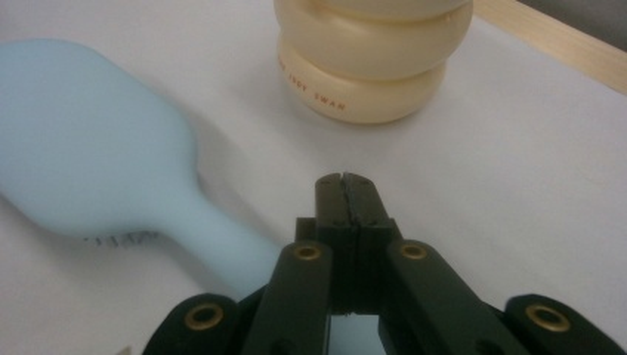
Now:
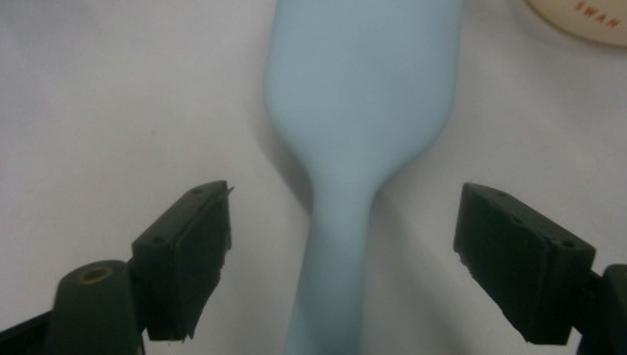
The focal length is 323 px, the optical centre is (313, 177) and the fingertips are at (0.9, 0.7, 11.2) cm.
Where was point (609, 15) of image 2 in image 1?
[336, 101]
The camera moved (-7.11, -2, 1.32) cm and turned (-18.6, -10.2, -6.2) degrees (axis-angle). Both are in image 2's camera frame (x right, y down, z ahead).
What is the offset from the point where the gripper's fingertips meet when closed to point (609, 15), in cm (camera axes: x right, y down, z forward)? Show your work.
Same point in image 1: (336, 101)
Lens distortion: small
Corrected for the turn = (336, 101) rotated by (18.6, 10.2, 6.2) degrees = (420, -22)
Parallax in x = 420 − 609 = -189 px
Pixels from centre = 420 − 313 = 107 px
Depth = (focal length × move right − pixels from centre × move ahead) / parallax = (323 × (-7.11) − 107 × 1.32) / (-189) = (-2296.53 − 141.24) / (-189) = -2437.77 / (-189) = 12.9 cm
Right of the camera = (x − centre x) × depth / focal length = (609 − 313) × 12.9 / 323 = 11.8 cm
Down from the camera = (y − centre y) × depth / focal length = (15 − 177) × 12.9 / 323 = -6.5 cm
Offset = (right, down, depth) − fingertips = (11.8, -6.5, 12.9) − (0.9, 0.7, 11.2) = (10.9, -7.2, 1.7) cm
Would the fingertips close on that exact spot? no
